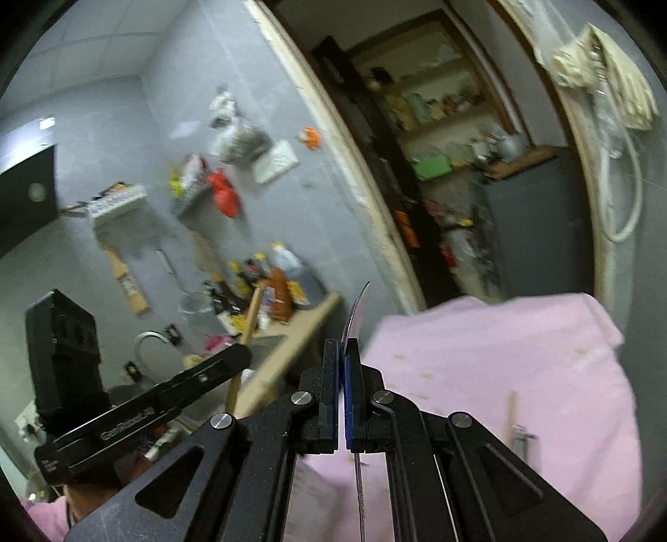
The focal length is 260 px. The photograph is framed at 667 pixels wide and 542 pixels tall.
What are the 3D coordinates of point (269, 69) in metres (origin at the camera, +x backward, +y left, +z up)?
(-0.597, 0.213, 0.686)

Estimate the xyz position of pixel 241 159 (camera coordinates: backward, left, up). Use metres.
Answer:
(-0.739, 0.307, 0.403)

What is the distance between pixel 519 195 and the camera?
0.779 metres

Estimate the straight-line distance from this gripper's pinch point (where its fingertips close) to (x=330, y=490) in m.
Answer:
0.261

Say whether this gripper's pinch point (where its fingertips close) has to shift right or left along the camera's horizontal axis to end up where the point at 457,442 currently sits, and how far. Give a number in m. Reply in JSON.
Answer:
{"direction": "right", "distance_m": 0.034}

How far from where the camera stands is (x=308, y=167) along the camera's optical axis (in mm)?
734

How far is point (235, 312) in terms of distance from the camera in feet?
3.008

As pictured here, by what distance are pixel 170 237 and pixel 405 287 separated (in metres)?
0.974

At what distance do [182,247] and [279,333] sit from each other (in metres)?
0.604

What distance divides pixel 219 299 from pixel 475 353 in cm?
91.1

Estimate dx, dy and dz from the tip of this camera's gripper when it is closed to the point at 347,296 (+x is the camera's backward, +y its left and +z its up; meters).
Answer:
(-0.787, -0.042, -0.019)

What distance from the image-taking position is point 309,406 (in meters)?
0.077

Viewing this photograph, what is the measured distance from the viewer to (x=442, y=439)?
0.205ft

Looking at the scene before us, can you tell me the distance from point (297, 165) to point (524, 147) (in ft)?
3.571

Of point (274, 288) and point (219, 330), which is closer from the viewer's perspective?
point (274, 288)

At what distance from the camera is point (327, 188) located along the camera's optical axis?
0.748 metres

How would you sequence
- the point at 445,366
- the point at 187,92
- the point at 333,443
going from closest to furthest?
1. the point at 333,443
2. the point at 445,366
3. the point at 187,92

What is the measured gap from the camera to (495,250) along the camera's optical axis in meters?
1.162

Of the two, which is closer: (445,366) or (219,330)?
(445,366)

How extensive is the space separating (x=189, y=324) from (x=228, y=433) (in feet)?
3.471

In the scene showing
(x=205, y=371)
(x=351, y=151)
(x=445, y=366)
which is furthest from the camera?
(x=351, y=151)

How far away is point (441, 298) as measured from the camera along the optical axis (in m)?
1.520

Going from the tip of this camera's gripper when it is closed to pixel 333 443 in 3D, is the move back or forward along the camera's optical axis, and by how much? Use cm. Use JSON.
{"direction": "back", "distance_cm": 6.2}

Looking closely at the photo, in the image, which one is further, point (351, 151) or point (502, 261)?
point (502, 261)

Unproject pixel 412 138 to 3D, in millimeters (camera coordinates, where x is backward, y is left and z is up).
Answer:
(-1678, -590, 1090)

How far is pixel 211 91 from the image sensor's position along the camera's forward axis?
70.3 centimetres

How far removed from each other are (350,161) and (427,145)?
135.3 cm
